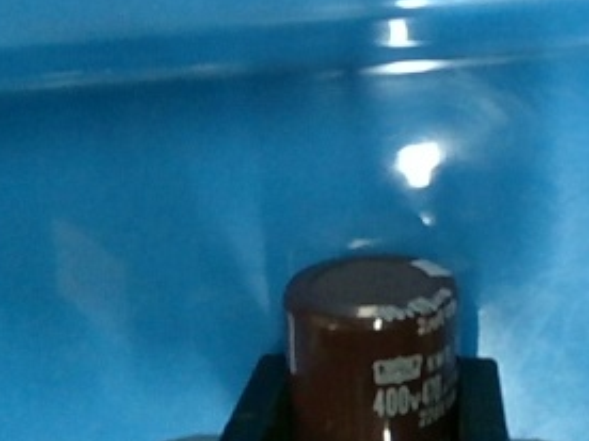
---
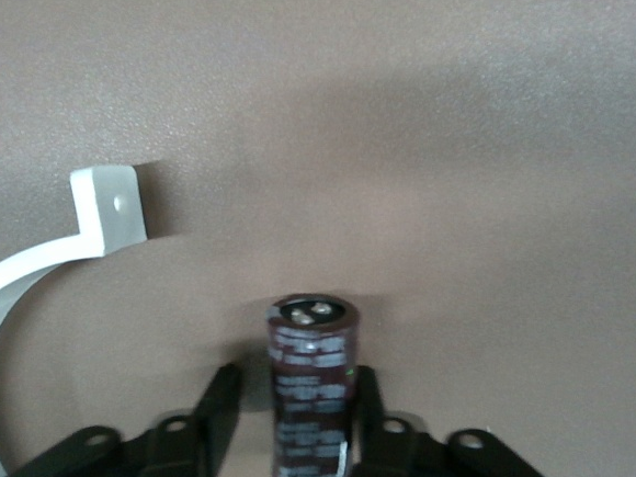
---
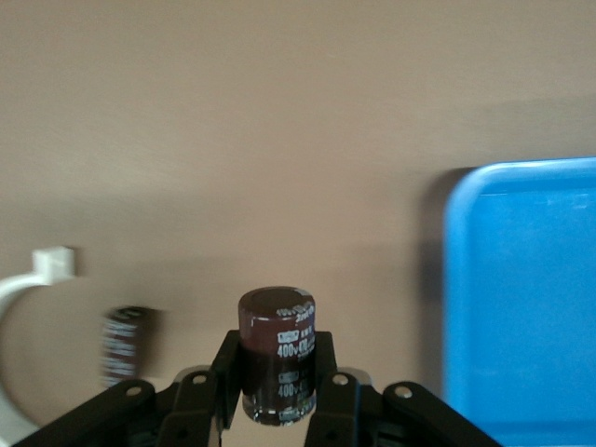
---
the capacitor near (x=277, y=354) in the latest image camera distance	13.0 centimetres
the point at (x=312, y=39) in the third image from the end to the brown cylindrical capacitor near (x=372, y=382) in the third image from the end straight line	5.4 centimetres
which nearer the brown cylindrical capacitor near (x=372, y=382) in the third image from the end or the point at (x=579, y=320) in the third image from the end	the brown cylindrical capacitor near (x=372, y=382) in the third image from the end
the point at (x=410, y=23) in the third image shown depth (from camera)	25.6 centimetres
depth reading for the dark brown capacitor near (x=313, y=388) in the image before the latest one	12.6 centimetres
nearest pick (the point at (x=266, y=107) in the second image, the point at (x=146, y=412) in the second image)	the point at (x=266, y=107) in the second image
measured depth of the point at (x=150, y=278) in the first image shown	16.0 centimetres
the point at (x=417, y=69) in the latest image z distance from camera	26.1 centimetres
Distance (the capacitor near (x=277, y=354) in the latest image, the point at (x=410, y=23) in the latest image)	24.5 centimetres
